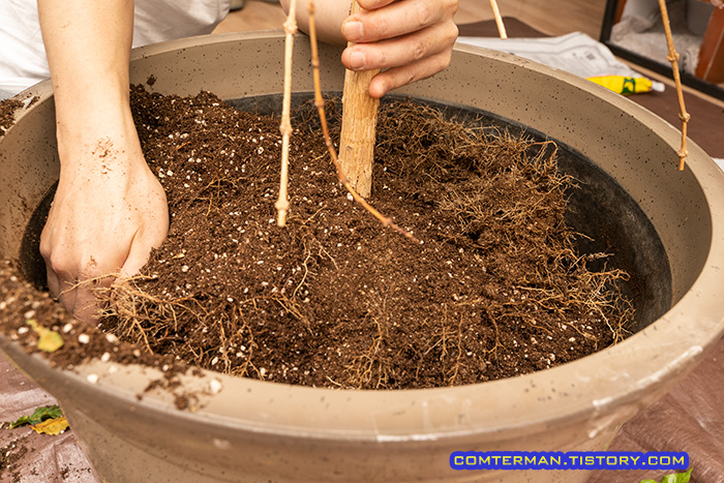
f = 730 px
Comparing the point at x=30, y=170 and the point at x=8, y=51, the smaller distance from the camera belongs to the point at x=30, y=170.
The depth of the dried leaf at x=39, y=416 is 612 millimeters.
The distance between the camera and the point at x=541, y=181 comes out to 585 millimeters.
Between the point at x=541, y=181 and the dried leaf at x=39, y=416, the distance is 458 millimeters.
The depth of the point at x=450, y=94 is 626 millimeters.
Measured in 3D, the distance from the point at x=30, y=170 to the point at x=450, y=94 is 337 millimeters.
